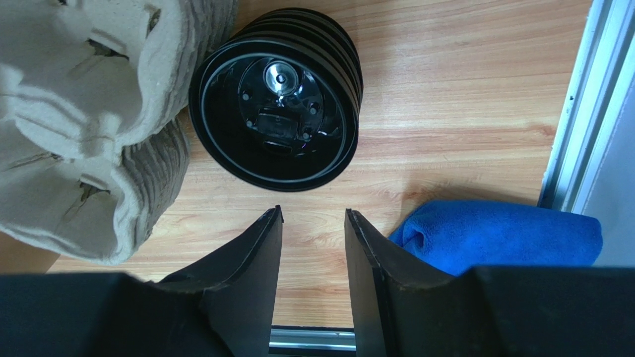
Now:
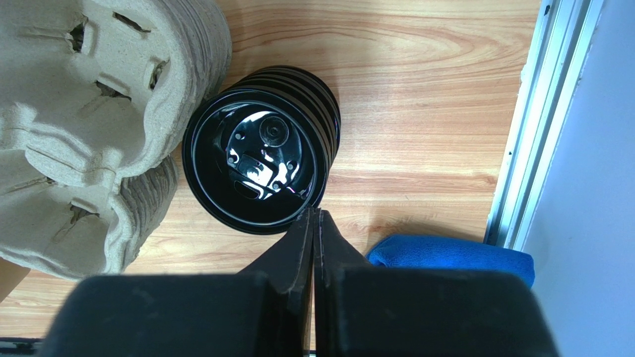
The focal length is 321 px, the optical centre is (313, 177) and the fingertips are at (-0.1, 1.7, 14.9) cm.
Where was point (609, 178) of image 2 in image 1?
out of view
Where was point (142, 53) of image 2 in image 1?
[135, 2]
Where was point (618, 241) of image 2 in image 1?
out of view
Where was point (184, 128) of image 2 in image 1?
[186, 86]
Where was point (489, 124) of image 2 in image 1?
[547, 61]
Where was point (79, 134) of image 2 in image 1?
[70, 97]
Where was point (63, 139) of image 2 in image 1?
[53, 103]
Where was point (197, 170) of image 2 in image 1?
[211, 132]
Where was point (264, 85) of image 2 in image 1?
[274, 29]
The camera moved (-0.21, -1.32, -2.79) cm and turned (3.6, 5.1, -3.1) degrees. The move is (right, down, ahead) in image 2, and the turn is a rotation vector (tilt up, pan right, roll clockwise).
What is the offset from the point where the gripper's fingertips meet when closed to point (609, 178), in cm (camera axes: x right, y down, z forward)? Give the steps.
Same point in image 1: out of view, so can't triangulate
Estimated depth ≈ 24.8 cm
Right of the camera ≈ 23.2 cm
Down from the camera ≈ 0.1 cm
From the fingertips = (right, down, depth) − fingertips = (23.2, 0.1, 24.8) − (-0.1, 1.7, 14.9) = (23.3, -1.6, 9.9) cm
Between the fingers? no
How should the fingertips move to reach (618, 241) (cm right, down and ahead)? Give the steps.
Same point in image 1: out of view, so can't triangulate
Estimated depth ≈ 24.2 cm
Right of the camera ≈ 23.3 cm
Down from the camera ≈ 4.9 cm
From the fingertips = (right, down, depth) − fingertips = (23.3, 4.9, 24.2) − (-0.1, 1.7, 14.9) = (23.4, 3.2, 9.3) cm
Between the fingers? no
